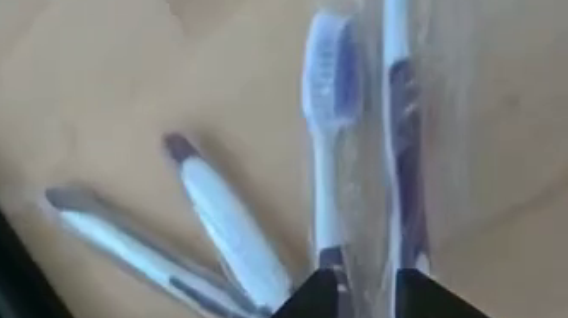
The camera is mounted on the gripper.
**Question:** find the forward offset of the pale toothbrush seen at [331, 65] from the fingertips along the gripper's pointing direction
**Answer:** 2.1 inches

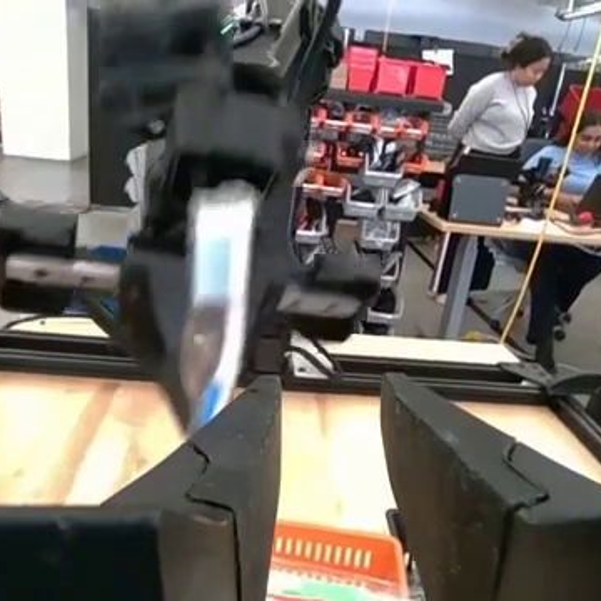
**Question:** find the forward offset of the orange basket seen at [349, 558] from the fingertips along the gripper's pointing direction
**Answer:** 7.7 inches

